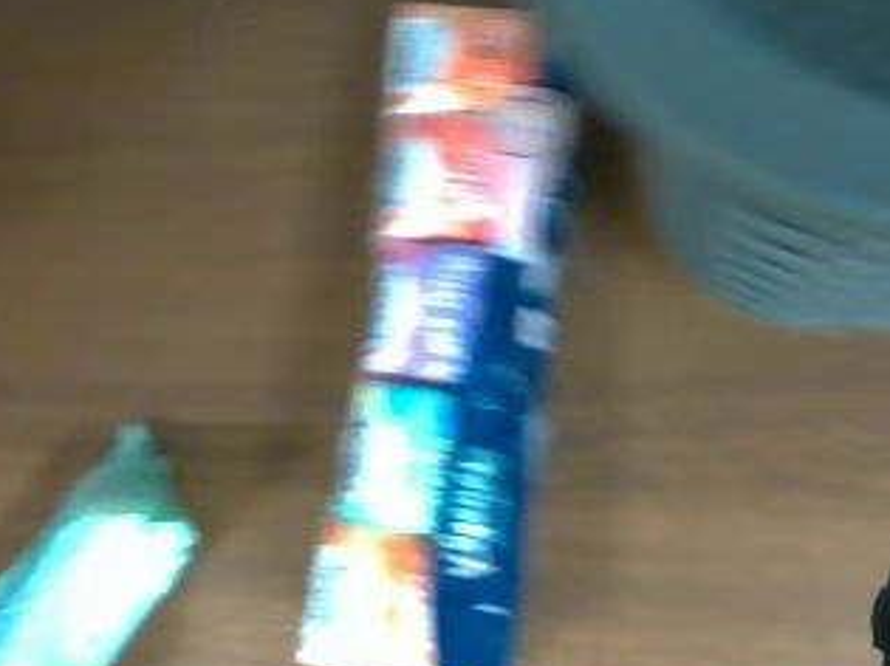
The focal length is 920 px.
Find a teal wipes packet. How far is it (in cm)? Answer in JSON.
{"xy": [57, 616], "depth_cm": 36.3}
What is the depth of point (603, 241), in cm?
40.7
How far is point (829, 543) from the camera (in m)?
0.359
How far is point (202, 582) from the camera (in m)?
0.395
